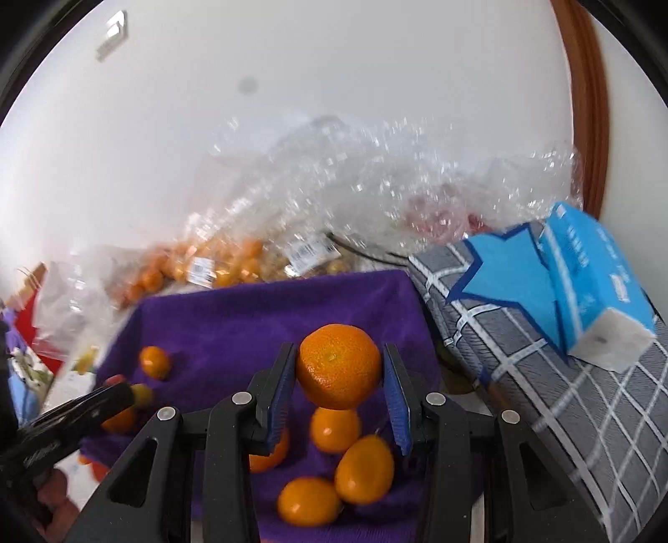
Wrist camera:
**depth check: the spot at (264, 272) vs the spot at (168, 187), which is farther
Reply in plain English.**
The spot at (168, 187) sits farther back.

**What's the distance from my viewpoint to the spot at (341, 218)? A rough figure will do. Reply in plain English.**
It's 29 centimeters away.

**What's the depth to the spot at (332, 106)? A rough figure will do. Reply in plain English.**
28 centimeters or so.

